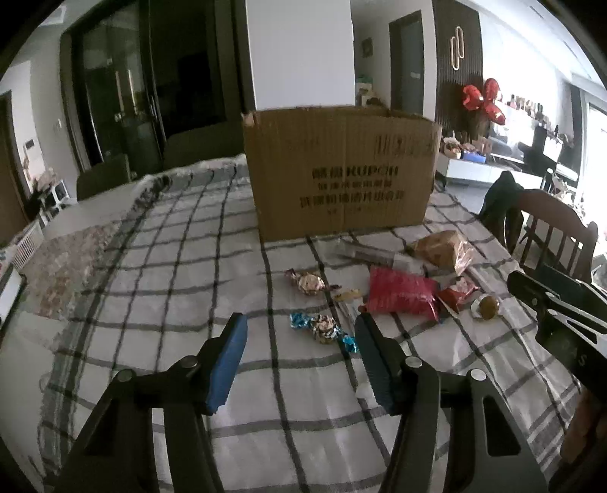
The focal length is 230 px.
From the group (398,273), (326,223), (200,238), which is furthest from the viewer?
(200,238)

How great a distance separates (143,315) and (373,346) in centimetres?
24.3

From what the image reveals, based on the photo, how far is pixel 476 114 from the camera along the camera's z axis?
5.179 feet

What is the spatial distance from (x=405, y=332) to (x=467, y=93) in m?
2.684

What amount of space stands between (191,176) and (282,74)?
961 millimetres

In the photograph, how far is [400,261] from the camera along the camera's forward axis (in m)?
0.235

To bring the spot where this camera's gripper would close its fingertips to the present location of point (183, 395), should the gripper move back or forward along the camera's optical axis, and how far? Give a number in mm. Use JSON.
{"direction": "back", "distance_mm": 75}

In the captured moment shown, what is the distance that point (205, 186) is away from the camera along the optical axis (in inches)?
18.59

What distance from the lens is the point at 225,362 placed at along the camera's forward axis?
0.080 meters

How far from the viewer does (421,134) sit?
0.696ft

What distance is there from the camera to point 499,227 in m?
0.342

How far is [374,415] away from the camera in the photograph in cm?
13.5

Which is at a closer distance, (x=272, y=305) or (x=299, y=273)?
(x=272, y=305)

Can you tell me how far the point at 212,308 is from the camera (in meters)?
0.220

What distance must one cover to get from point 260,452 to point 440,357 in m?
0.162

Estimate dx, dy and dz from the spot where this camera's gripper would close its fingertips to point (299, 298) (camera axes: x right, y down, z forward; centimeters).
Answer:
(-0.1, 0.5, 9.4)

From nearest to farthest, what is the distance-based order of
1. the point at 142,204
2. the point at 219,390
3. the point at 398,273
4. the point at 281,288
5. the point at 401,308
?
1. the point at 219,390
2. the point at 401,308
3. the point at 398,273
4. the point at 281,288
5. the point at 142,204

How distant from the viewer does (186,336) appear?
0.195 m

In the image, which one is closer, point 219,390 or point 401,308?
point 219,390

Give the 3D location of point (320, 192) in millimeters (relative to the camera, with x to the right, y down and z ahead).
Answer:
(22, -74, 254)

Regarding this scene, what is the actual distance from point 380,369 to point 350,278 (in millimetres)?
166

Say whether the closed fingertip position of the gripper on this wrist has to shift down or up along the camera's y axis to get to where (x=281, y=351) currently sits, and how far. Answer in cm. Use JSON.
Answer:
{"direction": "down", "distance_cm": 4.3}

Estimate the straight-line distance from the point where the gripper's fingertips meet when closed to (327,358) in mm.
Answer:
69

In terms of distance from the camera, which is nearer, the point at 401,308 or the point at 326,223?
the point at 401,308

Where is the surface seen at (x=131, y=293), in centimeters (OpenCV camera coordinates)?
(-21.6, 4.5, 24.0)

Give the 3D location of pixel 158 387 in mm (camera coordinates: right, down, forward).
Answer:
(-50, 45, 61)

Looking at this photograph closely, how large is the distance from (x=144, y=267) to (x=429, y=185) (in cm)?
40.3
